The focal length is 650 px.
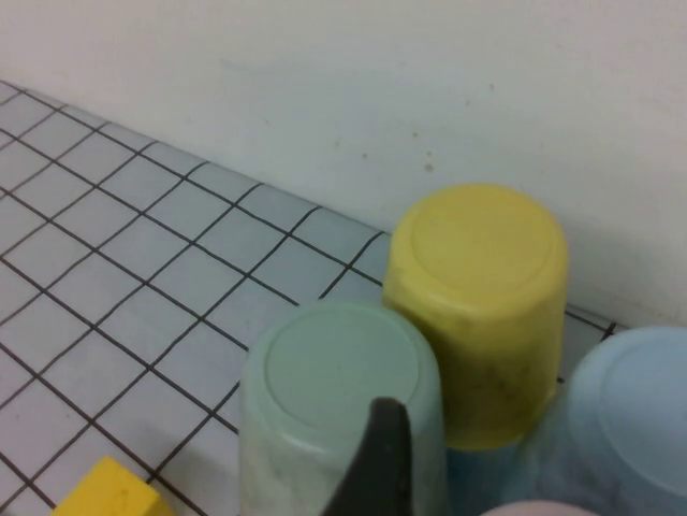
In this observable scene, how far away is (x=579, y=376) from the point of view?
0.190 metres

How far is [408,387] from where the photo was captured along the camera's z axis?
7.23 inches

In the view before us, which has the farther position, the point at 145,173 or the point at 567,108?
the point at 145,173

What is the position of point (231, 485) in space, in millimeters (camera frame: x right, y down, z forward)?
(-50, 106, 316)

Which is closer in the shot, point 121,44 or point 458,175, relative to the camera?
point 458,175

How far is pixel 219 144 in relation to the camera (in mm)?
455

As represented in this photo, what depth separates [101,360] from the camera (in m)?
0.368

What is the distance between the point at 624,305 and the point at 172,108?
31.7 cm

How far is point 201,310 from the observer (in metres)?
0.388

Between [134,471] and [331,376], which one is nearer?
[331,376]

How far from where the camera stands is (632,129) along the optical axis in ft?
0.901

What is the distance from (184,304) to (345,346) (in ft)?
0.716

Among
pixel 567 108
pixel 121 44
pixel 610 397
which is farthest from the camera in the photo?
pixel 121 44

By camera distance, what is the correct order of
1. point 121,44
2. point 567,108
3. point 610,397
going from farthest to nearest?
point 121,44, point 567,108, point 610,397

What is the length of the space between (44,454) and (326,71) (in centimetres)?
24.7

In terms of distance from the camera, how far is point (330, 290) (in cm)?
39.2

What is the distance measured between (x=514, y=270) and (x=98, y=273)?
291 millimetres

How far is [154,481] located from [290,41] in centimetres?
23.5

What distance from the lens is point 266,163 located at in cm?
44.0

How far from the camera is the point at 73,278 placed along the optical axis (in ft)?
1.348

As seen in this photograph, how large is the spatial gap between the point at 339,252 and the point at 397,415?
311 mm

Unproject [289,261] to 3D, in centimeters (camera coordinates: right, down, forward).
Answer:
(-2.9, -0.3, 40.9)

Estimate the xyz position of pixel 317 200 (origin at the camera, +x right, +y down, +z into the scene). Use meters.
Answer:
(-0.012, -0.044, 0.438)
